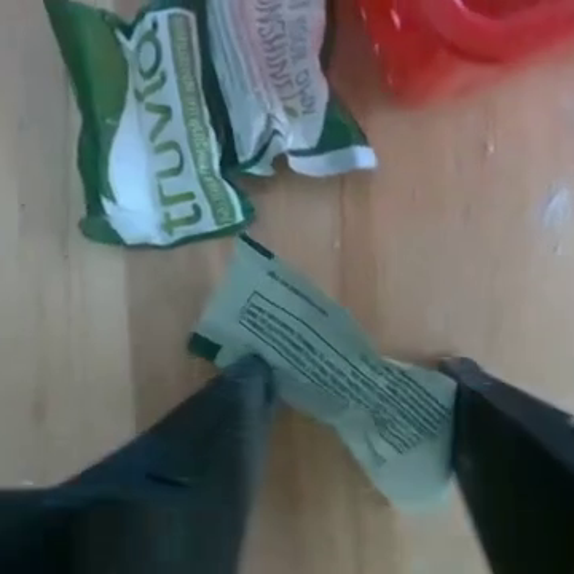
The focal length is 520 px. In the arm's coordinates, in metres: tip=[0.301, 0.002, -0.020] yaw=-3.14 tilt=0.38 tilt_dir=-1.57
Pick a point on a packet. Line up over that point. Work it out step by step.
Packet: at (378, 397)
Going straight down, the gripper lands at: (357, 376)
Offset right in the picture ≈ 0.002 m
Offset up in the picture ≈ -0.001 m
Picture right, in the arm's axes = (cos(yaw), sin(yaw)) = (cos(-3.14), sin(-3.14)) = (-1.000, -0.002)
Picture up, in the arm's axes = (-sin(yaw), cos(yaw)) = (0.002, -1.000)
Move = offset right × picture right + offset up × picture up = 0.002 × (-1.000, -0.002) + (-0.001) × (0.002, -1.000) = (-0.002, 0.001) m
New position = tip + move = (0.301, 0.002) + (-0.002, 0.001) = (0.299, 0.003) m
Distance to move = √((-0.002)² + 0.001²) = 0.002 m
Already lined up (within 0.02 m)? 0.002 < 0.02, so yes
